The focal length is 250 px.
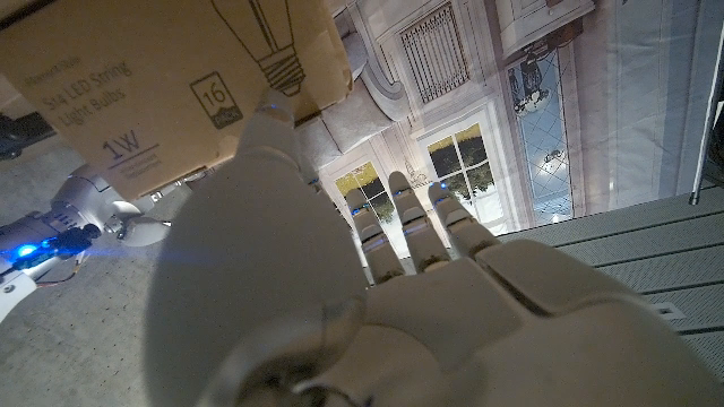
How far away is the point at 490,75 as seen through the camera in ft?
2.345

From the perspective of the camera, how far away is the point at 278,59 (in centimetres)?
13.0

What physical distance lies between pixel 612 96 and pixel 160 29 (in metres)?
1.045

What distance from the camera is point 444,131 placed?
799mm

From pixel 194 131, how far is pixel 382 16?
27.59 inches

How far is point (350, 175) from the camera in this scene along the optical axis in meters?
0.909

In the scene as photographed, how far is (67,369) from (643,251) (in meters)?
2.732

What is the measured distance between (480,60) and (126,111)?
2.636 ft

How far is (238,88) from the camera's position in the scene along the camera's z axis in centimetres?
13.4

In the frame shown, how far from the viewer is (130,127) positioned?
0.136 meters

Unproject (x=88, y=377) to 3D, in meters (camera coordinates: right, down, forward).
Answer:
(-0.691, 0.391, 0.647)

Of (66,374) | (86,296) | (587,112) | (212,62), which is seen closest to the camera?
(212,62)

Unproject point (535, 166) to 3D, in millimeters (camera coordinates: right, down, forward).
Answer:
(589, -136, 835)

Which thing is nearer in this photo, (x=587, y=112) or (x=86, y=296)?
(x=86, y=296)

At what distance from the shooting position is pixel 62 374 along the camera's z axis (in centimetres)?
60.9

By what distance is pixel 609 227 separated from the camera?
176.1 cm

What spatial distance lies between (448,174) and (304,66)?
0.819m

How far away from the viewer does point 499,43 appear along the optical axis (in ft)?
2.221

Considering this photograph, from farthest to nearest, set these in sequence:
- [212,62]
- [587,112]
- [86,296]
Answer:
[587,112], [86,296], [212,62]

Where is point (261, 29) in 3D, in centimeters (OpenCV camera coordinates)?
(-4.7, -8.2, 12.3)

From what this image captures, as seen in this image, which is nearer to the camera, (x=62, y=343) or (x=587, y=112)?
(x=62, y=343)

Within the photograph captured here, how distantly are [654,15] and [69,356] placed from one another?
165.4 cm
